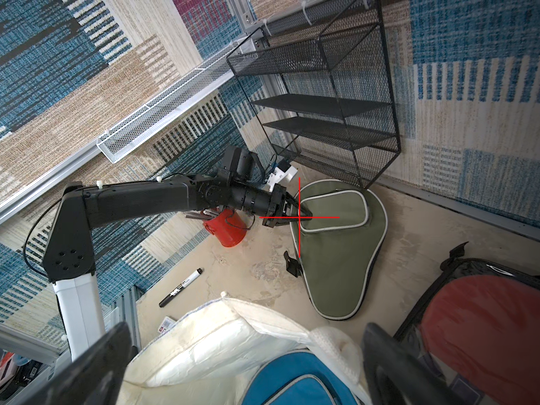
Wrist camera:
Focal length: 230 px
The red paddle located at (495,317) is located 0.414 m from the end effector's fingertips.
